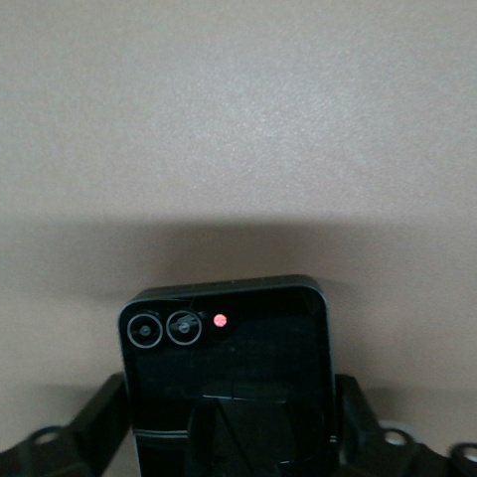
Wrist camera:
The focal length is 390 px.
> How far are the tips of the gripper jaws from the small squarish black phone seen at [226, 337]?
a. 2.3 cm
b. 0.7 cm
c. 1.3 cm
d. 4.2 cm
d
